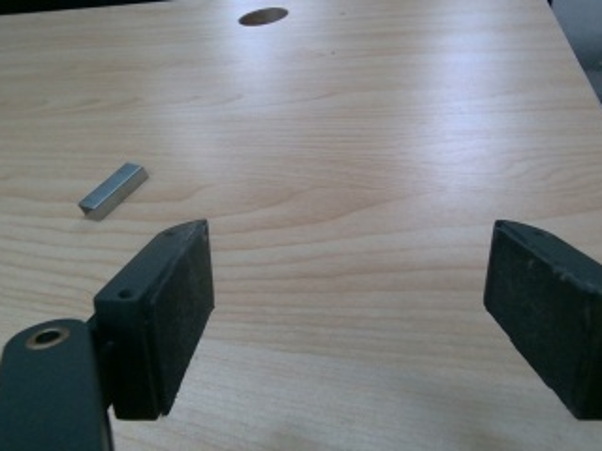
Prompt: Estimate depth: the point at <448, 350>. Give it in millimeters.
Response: Around 131 mm.

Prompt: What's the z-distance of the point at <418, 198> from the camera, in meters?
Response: Close to 0.184 m.

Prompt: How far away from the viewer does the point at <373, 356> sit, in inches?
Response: That's 5.3 in.

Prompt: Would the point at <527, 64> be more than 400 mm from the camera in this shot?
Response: nope

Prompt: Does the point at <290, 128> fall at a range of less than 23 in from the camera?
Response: yep

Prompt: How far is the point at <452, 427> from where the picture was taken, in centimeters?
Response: Depth: 11.5 cm.

